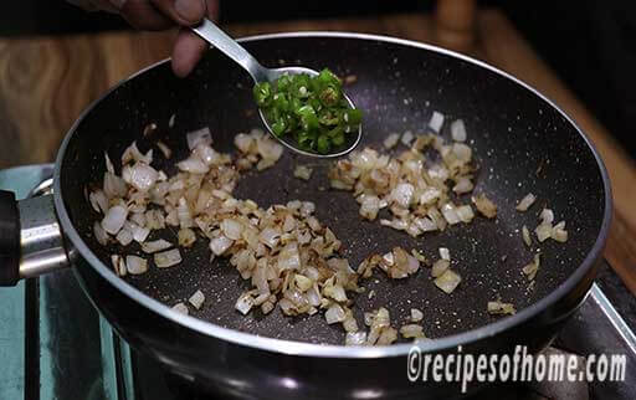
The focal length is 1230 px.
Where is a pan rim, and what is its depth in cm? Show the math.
Position in the image: (342, 349)
Edge pixels: (73, 240), (605, 235)
Size in pixels = √((605 - 73)² + (240 - 235)²) = 532 px
True size ≈ 21.2 cm
Depth = focal length × true size / size in pixels = 1230 × 21.2 / 532 = 49.0 cm
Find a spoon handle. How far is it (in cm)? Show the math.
Position in the image: (231, 49)
Edge pixels: (200, 24), (268, 80)
Size in pixels = √((268 - 200)² + (80 - 24)²) = 88 px
True size ≈ 4.5 cm
Depth = focal length × true size / size in pixels = 1230 × 4.5 / 88 = 62.9 cm
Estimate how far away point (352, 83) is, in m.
0.71
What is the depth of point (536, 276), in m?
0.62
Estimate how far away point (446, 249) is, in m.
0.64
